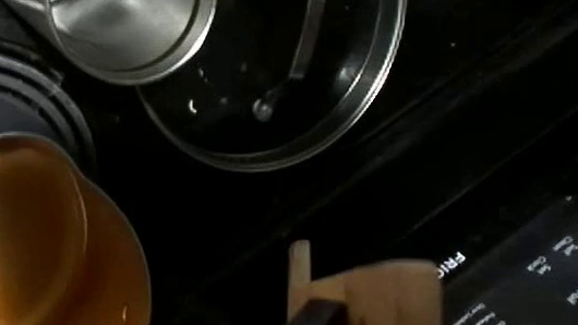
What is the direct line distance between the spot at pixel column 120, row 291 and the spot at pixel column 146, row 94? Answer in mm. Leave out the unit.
161

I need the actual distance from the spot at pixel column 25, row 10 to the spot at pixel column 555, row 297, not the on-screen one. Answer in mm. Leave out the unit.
357

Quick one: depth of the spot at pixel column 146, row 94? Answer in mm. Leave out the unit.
575

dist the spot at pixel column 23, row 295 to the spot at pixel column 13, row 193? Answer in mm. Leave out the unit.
75

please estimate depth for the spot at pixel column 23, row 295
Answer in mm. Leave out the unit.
508

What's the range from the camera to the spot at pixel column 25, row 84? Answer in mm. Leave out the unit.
525

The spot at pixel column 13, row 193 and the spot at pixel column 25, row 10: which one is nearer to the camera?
spot at pixel column 25, row 10

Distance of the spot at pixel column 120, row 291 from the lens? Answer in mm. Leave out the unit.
476

